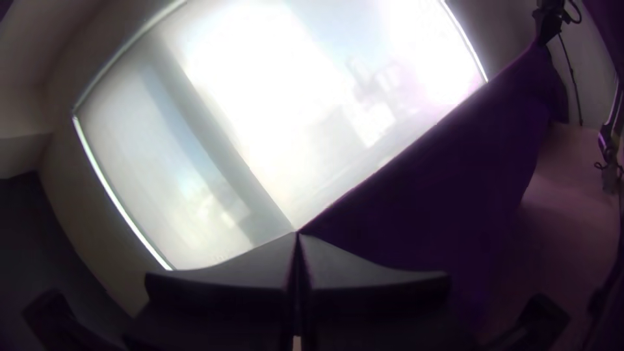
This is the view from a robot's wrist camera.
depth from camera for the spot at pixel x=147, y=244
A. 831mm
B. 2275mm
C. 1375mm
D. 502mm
A
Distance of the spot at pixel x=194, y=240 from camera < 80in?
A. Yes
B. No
A
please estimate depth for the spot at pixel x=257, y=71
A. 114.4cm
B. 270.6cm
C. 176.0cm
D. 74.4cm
D
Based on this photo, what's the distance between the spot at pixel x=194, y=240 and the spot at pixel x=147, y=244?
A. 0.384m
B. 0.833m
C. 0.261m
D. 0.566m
C
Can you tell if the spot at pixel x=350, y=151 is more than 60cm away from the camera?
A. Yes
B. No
A
